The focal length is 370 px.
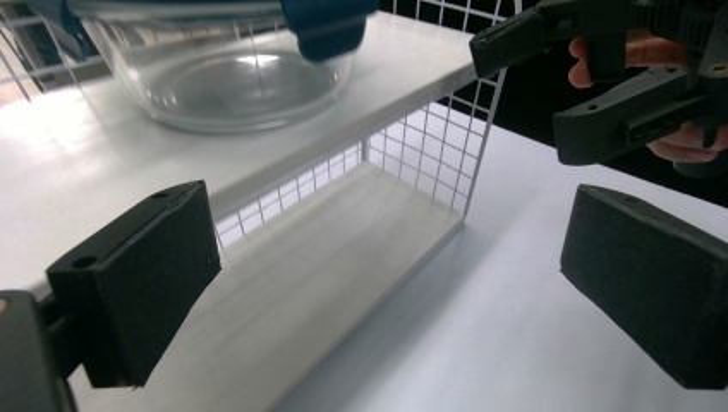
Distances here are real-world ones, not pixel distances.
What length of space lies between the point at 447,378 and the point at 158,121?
271 mm

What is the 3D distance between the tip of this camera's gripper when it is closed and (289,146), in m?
0.082

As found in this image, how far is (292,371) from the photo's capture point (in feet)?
0.932

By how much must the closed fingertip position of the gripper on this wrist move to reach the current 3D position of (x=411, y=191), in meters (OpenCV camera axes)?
(0.046, -0.020, 0.336)

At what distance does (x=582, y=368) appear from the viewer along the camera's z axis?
304 mm

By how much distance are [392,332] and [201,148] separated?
0.750 ft

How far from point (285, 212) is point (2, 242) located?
30.5cm

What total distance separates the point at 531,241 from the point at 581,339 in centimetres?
11.7

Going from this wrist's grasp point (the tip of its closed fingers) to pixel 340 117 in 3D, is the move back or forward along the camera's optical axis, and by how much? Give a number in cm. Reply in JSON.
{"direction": "forward", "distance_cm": 8.4}

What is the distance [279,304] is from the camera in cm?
32.8

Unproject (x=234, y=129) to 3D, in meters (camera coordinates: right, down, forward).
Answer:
(-0.062, -0.036, 0.177)

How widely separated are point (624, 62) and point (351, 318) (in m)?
0.259

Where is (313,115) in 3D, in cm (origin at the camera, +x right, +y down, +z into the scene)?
(-2.6, -4.7, 19.4)

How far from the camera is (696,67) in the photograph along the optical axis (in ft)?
0.416

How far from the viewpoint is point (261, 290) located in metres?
0.339

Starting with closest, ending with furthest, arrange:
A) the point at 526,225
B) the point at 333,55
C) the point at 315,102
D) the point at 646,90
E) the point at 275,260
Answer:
the point at 646,90 < the point at 333,55 < the point at 315,102 < the point at 275,260 < the point at 526,225

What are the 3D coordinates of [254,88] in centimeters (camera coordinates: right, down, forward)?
(-5.0, -5.4, 16.9)

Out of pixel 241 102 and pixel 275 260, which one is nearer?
pixel 241 102

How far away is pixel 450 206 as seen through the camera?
42.8 centimetres

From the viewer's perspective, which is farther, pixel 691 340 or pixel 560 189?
pixel 560 189

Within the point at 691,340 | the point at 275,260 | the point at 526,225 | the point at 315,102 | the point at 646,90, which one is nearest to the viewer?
the point at 691,340

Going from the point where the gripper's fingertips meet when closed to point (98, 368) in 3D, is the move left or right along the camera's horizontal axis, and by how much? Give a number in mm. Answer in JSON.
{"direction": "left", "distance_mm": 55}

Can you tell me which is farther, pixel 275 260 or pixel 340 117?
pixel 275 260

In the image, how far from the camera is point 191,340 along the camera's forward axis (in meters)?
0.301

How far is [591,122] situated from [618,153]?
0.020m

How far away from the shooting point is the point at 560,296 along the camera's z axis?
35.7cm

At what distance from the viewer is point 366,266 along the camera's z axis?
36.0 centimetres
